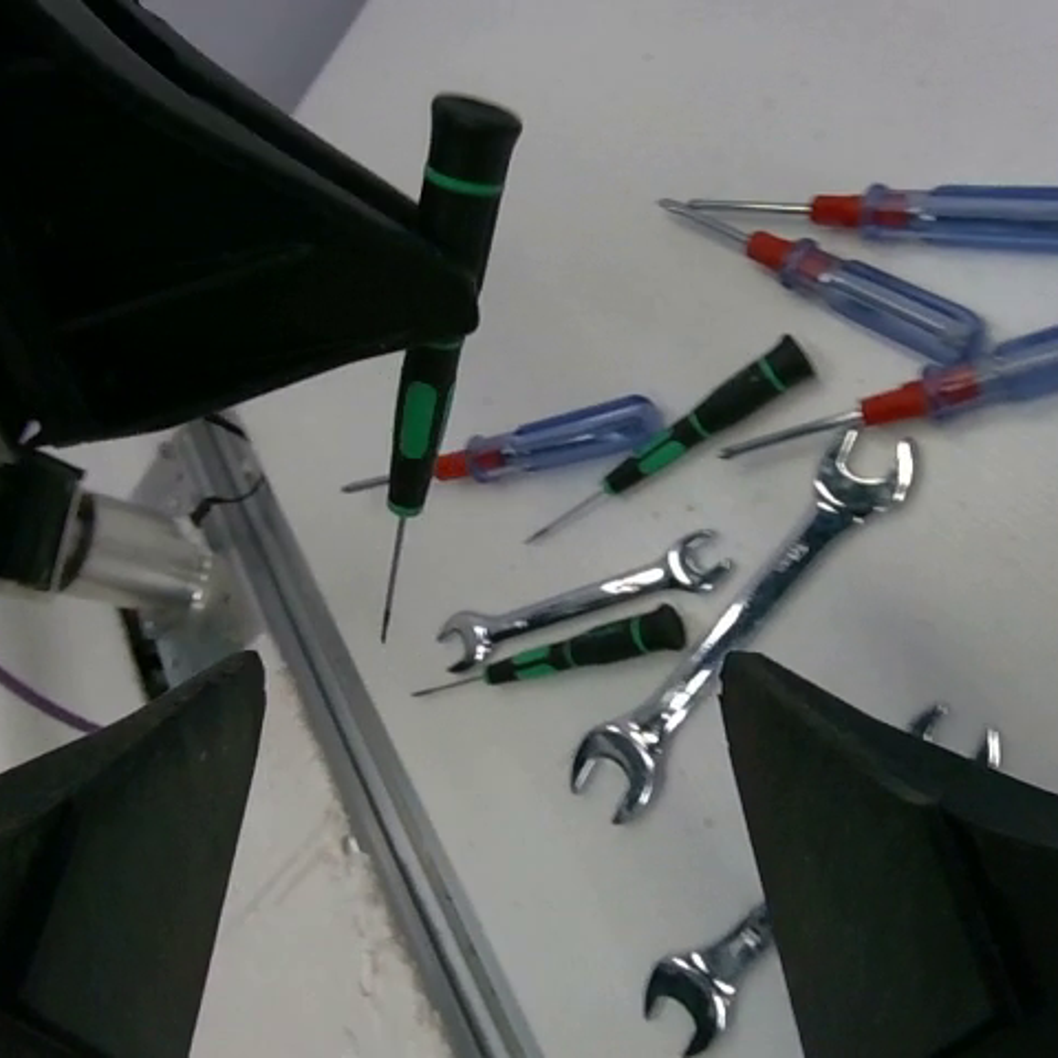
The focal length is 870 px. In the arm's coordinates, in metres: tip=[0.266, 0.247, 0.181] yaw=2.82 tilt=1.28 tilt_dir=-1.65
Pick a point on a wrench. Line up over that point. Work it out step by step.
Wrench: pixel (679, 571)
Spot straight below the gripper: (850, 756)
Error right in the image ≈ -0.055 m
Error up in the image ≈ 0.074 m
Image right, in the arm's axes = (cos(yaw), sin(yaw)) = (cos(2.82), sin(2.82)) = (-0.949, 0.316)
Image up, in the arm's axes = (-sin(yaw), cos(yaw)) = (-0.316, -0.949)
Move = error right × image right + error up × image up = -0.055 × (-0.949, 0.316) + 0.074 × (-0.316, -0.949) = (0.029, -0.088) m
New position = tip + move = (0.266, 0.247) + (0.029, -0.088) = (0.295, 0.159) m
Length of the move = √(0.029² + (-0.088)²) = 0.093 m
Lined up already (within 0.02 m)? 0.093 ≥ 0.02, so no
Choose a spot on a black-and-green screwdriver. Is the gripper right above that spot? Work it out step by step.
Black-and-green screwdriver: pixel (474, 133)
Spot straight below the gripper: (850, 756)
Error right in the image ≈ 0.011 m, after correcting for the viewing angle (in raw pixels, the point is left of the landing spot)
Error up in the image ≈ 0.097 m
Image right, in the arm's axes = (cos(yaw), sin(yaw)) = (cos(2.82), sin(2.82)) = (-0.949, 0.316)
Image up, in the arm's axes = (-sin(yaw), cos(yaw)) = (-0.316, -0.949)
Move = error right × image right + error up × image up = 0.011 × (-0.949, 0.316) + 0.097 × (-0.316, -0.949) = (-0.041, -0.089) m
New position = tip + move = (0.266, 0.247) + (-0.041, -0.089) = (0.225, 0.158) m
Length of the move = √((-0.041)² + (-0.089)²) = 0.098 m
Lined up (within 0.02 m)? 0.098 ≥ 0.02, so no
